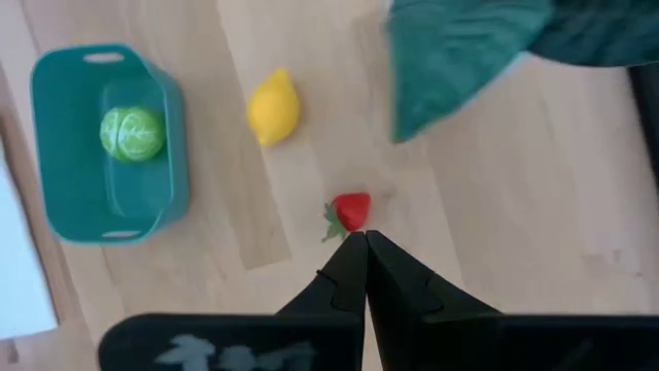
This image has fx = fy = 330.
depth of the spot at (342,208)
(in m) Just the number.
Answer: 0.266
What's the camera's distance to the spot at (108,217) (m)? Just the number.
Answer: 0.307
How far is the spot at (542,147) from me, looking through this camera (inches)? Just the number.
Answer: 10.5
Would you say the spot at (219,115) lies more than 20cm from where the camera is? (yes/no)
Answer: Yes
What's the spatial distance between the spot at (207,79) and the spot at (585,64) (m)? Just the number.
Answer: 0.313
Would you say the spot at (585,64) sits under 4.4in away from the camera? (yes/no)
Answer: No
